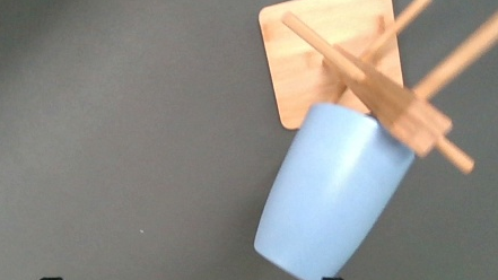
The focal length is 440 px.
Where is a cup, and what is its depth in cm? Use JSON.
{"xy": [343, 166], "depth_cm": 26.9}
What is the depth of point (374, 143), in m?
0.27
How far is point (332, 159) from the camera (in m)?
0.27
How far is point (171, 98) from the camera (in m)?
0.61
